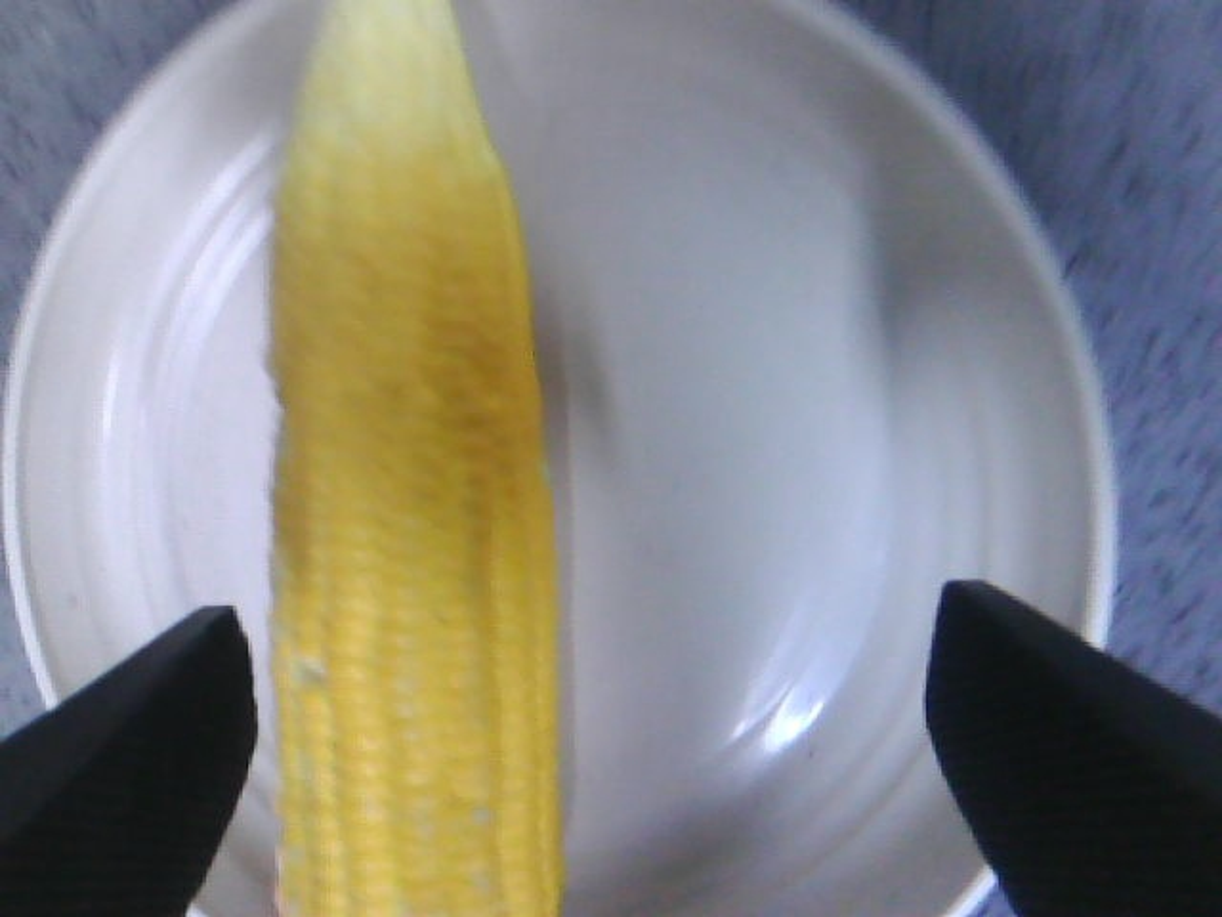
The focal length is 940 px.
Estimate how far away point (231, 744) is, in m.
0.109
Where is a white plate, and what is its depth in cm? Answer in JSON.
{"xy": [825, 392], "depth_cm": 17.3}
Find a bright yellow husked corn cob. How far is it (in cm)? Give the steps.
Location: (413, 501)
Opposite edges: (279, 461), (543, 456)
Span in the image = sqrt((543 - 279)**2 + (461 - 456)**2) = 264 px
Physical span ~ 4.4 cm
Distance = focal length * physical span / span in the image = 940 * 4.4 / 264 = 15.7 cm
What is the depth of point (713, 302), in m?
0.176
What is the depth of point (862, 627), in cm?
17.6
